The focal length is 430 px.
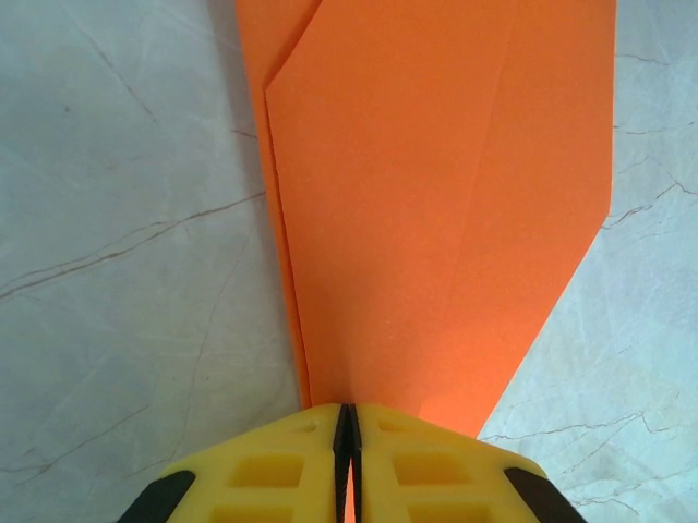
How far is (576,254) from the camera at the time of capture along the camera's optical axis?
0.384 ft

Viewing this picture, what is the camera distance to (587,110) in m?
0.105

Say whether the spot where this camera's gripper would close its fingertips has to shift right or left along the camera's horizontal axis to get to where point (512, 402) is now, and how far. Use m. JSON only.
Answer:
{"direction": "right", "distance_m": 0.047}

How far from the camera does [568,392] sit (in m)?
0.133

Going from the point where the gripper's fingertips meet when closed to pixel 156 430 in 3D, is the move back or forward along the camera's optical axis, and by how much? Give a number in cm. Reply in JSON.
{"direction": "back", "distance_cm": 1.8}

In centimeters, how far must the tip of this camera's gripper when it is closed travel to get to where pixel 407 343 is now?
2.3

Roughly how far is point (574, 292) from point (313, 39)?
0.097m

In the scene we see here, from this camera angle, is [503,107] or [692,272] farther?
[692,272]

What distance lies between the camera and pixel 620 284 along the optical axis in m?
0.130

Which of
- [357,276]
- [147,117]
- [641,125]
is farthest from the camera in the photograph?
[641,125]

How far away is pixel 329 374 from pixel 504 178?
6.0cm

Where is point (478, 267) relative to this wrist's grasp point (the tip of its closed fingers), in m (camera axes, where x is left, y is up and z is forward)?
(-0.032, 0.034, 0.011)

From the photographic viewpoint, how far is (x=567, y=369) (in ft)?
0.423

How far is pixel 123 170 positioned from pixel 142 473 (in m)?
0.053

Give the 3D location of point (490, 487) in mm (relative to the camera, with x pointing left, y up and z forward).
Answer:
(-20, -30, 57)

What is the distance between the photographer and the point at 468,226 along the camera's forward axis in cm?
9.9

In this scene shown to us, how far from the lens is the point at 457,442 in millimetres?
70

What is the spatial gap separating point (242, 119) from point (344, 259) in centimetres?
3.3

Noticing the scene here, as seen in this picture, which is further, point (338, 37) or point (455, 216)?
point (455, 216)

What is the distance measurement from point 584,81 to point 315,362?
0.091 meters

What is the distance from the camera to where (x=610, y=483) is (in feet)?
0.532

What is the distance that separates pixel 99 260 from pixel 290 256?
31 mm

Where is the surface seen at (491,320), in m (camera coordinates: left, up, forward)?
(-0.039, -0.015, 0.111)

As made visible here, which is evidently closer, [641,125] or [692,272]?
[641,125]

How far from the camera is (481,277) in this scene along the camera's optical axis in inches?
4.15

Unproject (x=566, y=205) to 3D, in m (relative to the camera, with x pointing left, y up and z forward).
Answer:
(-0.058, 0.015, 0.110)

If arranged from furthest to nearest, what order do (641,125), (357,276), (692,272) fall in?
(692,272) > (641,125) > (357,276)
